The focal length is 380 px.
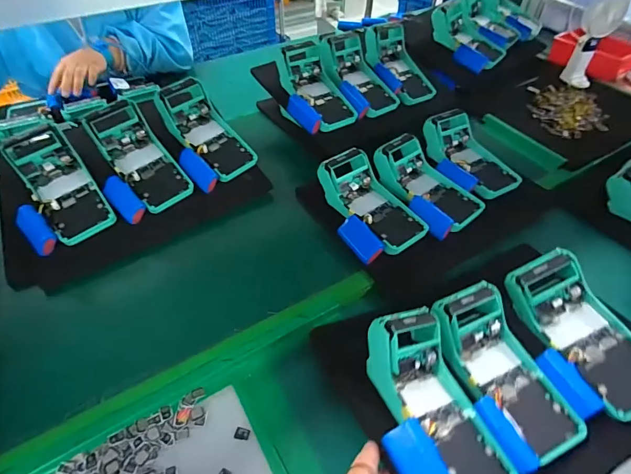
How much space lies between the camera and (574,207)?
0.60 m

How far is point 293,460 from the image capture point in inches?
14.64

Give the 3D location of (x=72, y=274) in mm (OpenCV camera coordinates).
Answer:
(-316, 49, 493)

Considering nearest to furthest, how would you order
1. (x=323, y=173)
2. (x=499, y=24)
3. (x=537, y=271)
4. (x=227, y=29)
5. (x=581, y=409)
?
(x=581, y=409) → (x=537, y=271) → (x=323, y=173) → (x=499, y=24) → (x=227, y=29)

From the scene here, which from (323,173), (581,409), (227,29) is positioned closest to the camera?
(581,409)

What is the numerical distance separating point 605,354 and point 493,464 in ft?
0.59

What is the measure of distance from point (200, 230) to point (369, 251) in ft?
0.85

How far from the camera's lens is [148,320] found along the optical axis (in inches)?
20.44

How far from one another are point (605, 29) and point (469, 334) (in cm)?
77.9

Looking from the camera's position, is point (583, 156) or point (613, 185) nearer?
point (613, 185)

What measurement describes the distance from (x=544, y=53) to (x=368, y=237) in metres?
0.82

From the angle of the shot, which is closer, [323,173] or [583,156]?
[323,173]

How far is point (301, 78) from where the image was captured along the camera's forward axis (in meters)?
0.68

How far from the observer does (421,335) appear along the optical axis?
0.41 meters

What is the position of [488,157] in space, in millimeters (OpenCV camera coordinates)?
(296, -136, 650)

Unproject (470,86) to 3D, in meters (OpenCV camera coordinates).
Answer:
(0.336, -0.325, 0.818)

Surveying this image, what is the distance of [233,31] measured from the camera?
227.7 cm

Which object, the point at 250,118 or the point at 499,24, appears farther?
the point at 499,24

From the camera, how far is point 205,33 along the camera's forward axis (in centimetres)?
220.7

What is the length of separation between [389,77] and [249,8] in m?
1.94

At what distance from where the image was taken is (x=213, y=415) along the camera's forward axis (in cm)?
39.9

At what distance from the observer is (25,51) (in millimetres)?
816

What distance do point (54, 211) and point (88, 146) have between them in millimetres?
132
